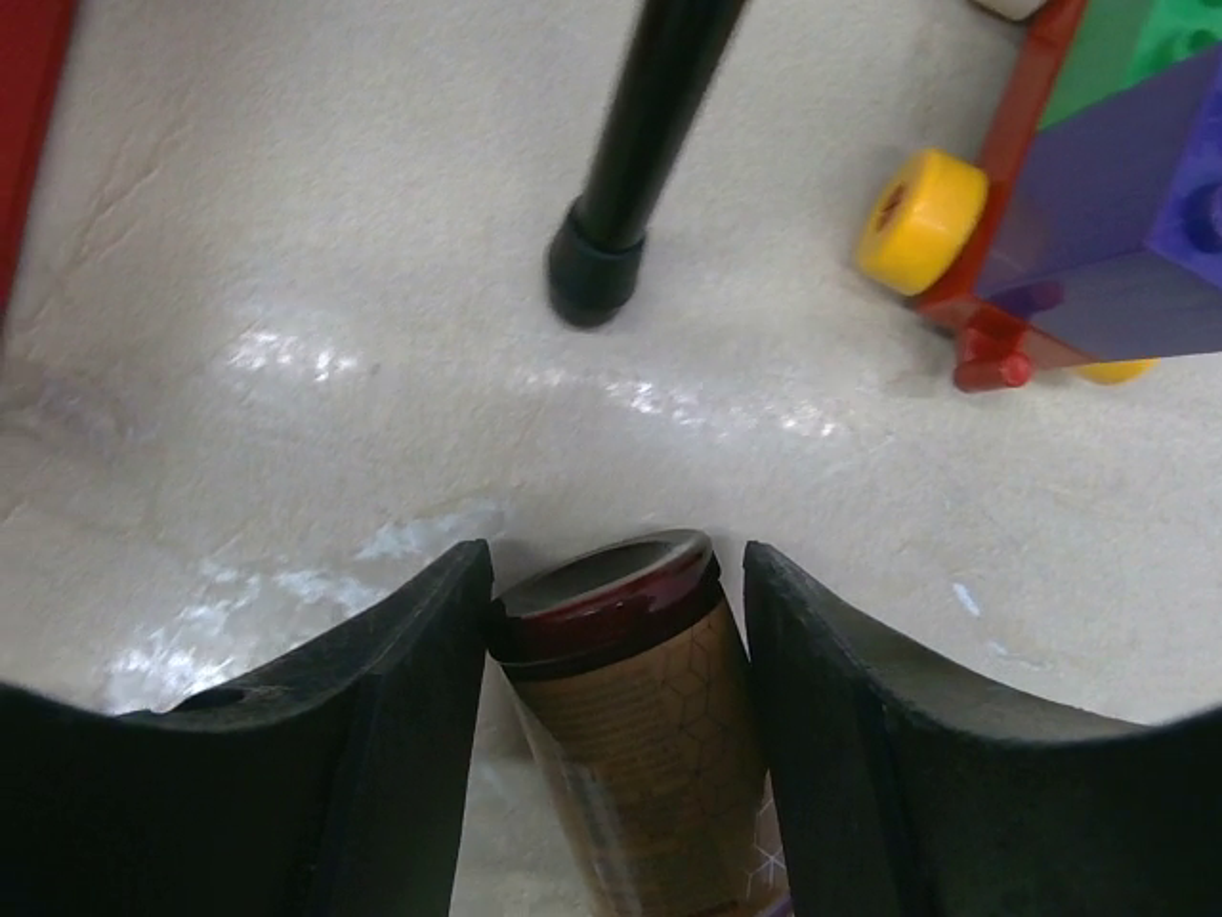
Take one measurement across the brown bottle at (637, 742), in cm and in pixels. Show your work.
Actual size: about 3.8 cm
Opposite edges: (545, 770), (753, 707)
Apparent size = sqrt((753 - 545)^2 + (770 - 707)^2) = 217 px
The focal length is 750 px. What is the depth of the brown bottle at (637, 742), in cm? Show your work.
Depth = focal length * actual size / apparent size = 750 * 3.8 / 217 = 13.1 cm
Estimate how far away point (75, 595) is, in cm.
14.9
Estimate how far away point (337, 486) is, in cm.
15.5
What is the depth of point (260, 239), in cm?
15.1
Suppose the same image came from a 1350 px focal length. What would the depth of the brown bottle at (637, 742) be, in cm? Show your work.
Depth = focal length * actual size / apparent size = 1350 * 3.8 / 217 = 23.6 cm
